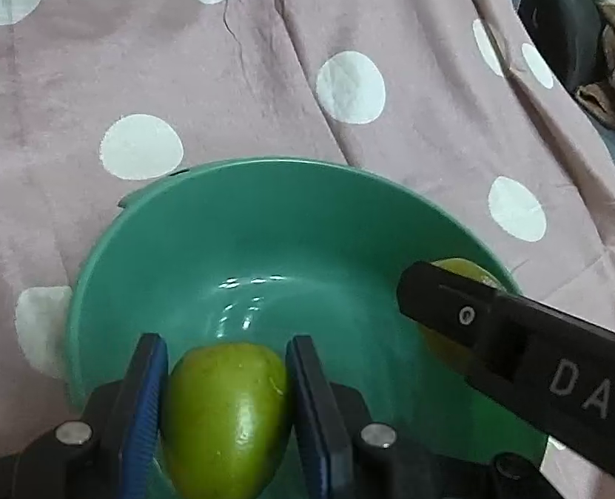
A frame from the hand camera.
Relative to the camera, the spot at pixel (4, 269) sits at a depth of 19.8 centimetres.
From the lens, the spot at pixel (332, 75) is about 38.9 centimetres away.
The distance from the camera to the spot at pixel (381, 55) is 39.6 centimetres.
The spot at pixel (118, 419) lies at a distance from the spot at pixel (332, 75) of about 37.1 centimetres.
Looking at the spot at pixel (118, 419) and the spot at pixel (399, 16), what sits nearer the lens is the spot at pixel (118, 419).
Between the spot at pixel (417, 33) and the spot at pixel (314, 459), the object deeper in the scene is the spot at pixel (417, 33).
